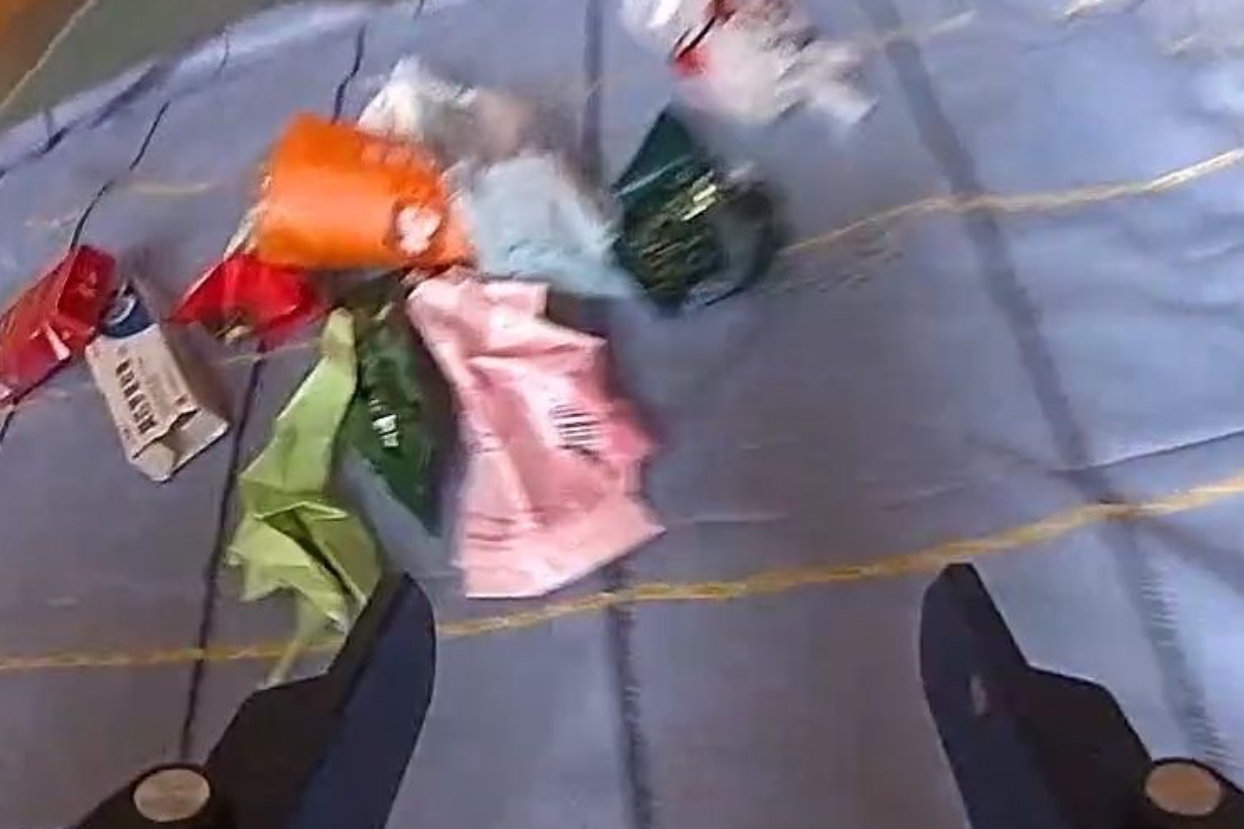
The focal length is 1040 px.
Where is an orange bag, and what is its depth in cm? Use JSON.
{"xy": [357, 195], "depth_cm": 41.8}
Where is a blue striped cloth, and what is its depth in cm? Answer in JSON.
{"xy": [1031, 414], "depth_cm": 34.9}
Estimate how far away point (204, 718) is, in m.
0.325
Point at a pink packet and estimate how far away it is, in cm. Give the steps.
Location: (535, 449)
Edges: (511, 281), (569, 583)
Span in pixels = √((569 - 511)² + (583 - 281)²) = 308 px
True span ≈ 10.9 cm
Distance from the camera = focal length × true span / span in pixels = 1040 × 10.9 / 308 = 36.8 cm
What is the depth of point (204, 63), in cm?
68.9
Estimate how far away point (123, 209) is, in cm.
57.2
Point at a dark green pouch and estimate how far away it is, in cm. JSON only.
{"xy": [695, 222], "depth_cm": 39.3}
